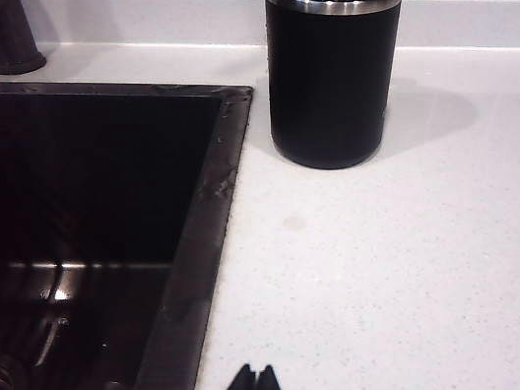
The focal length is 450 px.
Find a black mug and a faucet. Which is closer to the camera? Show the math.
Black mug: at (329, 67), depth ≈ 26.9 cm
Faucet: at (12, 33), depth ≈ 41.8 cm
Comparison: 26.9 < 41.8
Closer: black mug
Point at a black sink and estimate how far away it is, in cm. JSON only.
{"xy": [92, 221], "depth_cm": 47.0}
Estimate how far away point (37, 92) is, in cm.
39.0
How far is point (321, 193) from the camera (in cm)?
29.5
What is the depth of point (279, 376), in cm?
19.3
